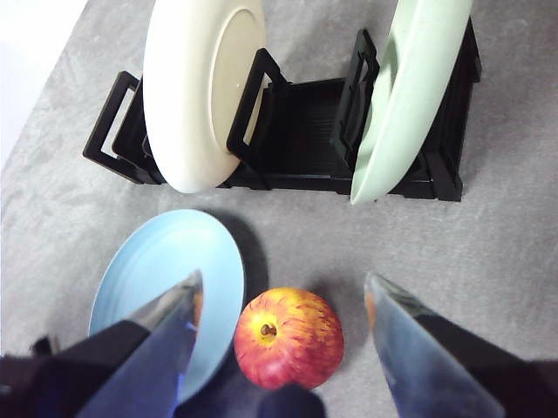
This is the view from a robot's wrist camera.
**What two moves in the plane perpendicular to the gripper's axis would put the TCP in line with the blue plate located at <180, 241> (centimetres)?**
left by 11.4, down by 11.8

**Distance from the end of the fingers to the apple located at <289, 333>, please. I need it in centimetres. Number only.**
13.0

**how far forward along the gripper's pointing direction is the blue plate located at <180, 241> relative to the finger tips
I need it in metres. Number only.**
0.272

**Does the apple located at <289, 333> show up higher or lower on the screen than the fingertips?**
lower

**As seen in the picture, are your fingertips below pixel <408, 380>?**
no

